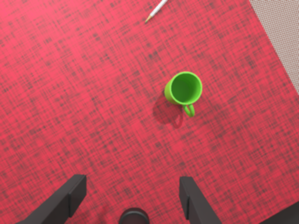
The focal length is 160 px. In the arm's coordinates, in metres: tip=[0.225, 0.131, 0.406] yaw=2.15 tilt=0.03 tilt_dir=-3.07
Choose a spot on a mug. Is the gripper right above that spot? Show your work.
Mug: at (184, 91)
Spot straight below the gripper: (143, 122)
Error right in the picture ≈ 0.113 m
Error up in the picture ≈ 0.092 m
Picture right, in the arm's axes = (cos(yaw), sin(yaw)) = (cos(2.15), sin(2.15)) = (-0.547, 0.837)
Picture up, in the arm's axes = (-sin(yaw), cos(yaw)) = (-0.837, -0.547)
Move = error right × picture right + error up × picture up = 0.113 × (-0.547, 0.837) + 0.092 × (-0.837, -0.547) = (-0.139, 0.044) m
Target = tip + move = (0.225, 0.131) + (-0.139, 0.044) = (0.086, 0.175) m
Length of the move = √((-0.139)² + 0.044²) = 0.146 m
Lined up (within 0.02 m)? 0.146 ≥ 0.02, so no
